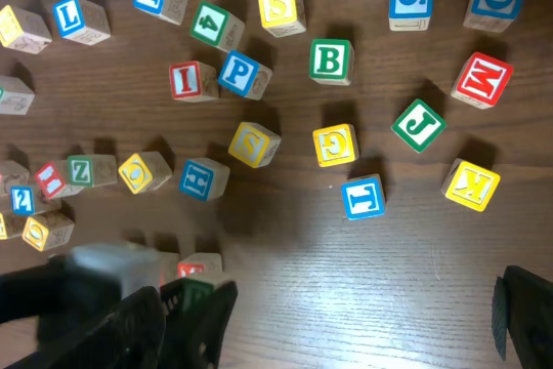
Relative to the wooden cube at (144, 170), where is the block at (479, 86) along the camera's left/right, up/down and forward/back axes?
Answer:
278mm to the right, then 57mm up, then 76mm back.
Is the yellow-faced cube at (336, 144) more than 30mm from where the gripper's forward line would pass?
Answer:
No.
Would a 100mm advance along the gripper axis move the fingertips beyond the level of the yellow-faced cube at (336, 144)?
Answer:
No.
